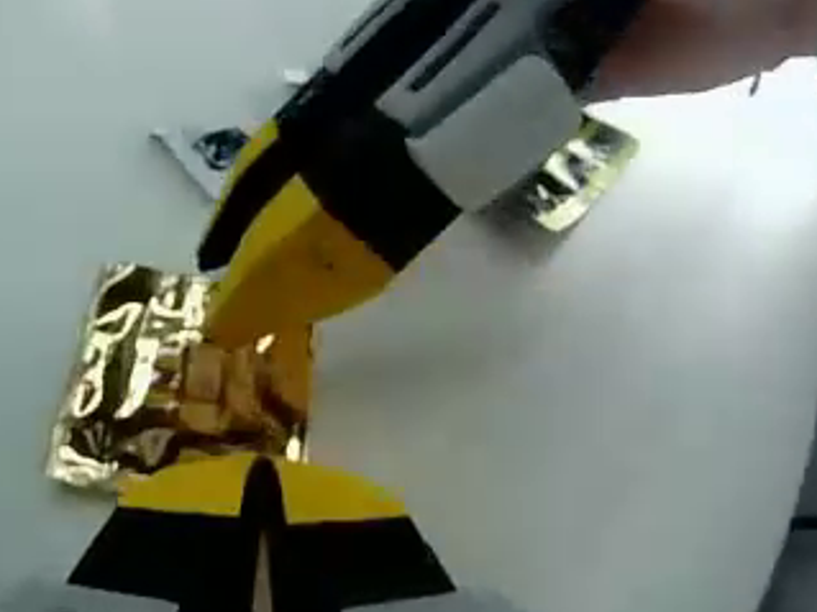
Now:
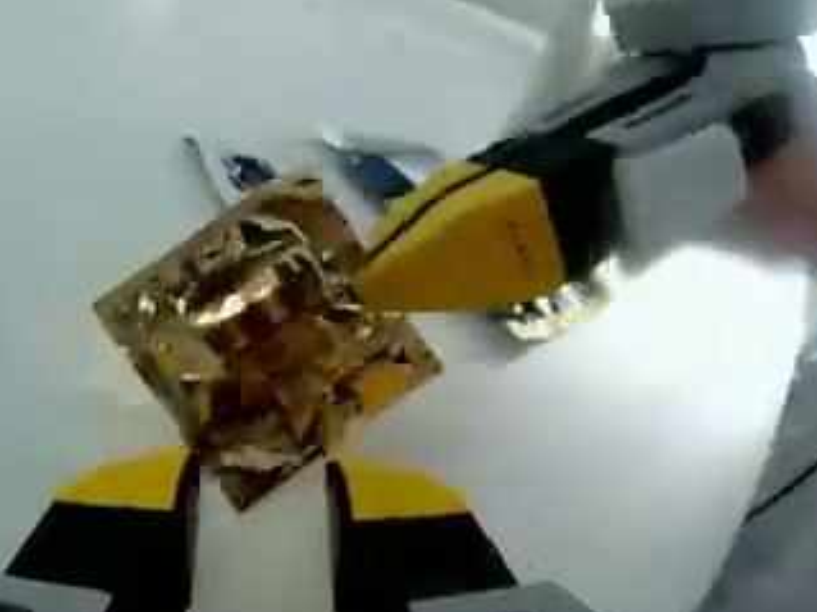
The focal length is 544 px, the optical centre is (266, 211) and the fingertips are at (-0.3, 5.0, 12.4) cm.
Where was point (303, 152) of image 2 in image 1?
[275, 101]
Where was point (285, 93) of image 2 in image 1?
[241, 43]
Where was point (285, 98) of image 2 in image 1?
[243, 49]
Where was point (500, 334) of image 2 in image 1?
[528, 231]
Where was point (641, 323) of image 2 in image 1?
[671, 158]
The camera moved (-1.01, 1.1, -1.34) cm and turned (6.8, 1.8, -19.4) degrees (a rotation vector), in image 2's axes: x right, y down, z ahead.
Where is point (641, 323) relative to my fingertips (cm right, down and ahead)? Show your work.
In image 1: (671, 158)
Lens distortion: too large to triangulate
Depth ≈ 24.6 cm
Right of the camera ≈ 20.9 cm
Down from the camera ≈ 6.2 cm
Offset = (right, down, depth) - fingertips = (20.9, 6.2, 24.6) - (-0.3, 5.0, 12.4) = (21.2, 1.2, 12.2) cm
If I closed now, would that point be between the fingertips? no
